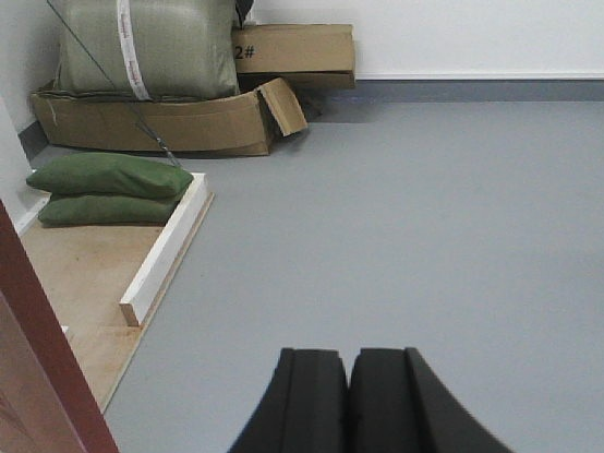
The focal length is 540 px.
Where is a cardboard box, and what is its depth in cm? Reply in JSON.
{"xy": [313, 55], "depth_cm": 222.4}
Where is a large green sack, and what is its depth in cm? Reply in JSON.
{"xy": [182, 44], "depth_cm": 195.0}
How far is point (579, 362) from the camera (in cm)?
129.3
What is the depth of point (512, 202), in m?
1.873
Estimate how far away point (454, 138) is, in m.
2.292
